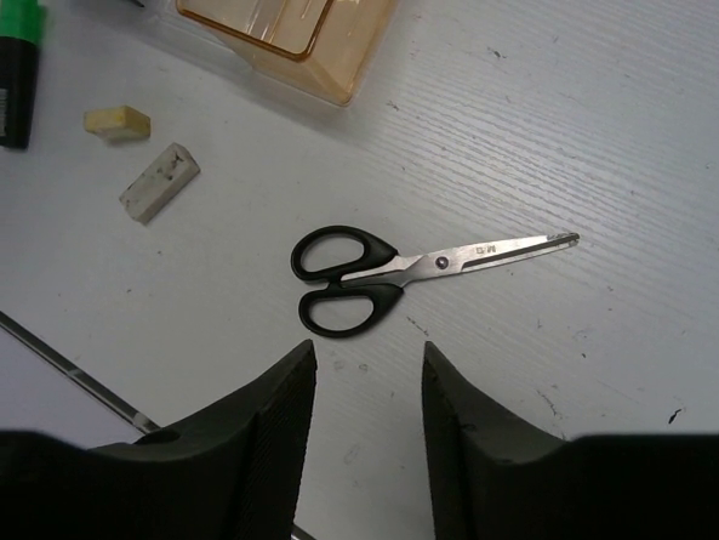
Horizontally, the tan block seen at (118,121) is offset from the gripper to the left.
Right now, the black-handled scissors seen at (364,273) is 12.6 centimeters from the gripper tips.
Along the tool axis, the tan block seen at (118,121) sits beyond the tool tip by 18.8 centimeters.
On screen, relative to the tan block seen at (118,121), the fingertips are lower.
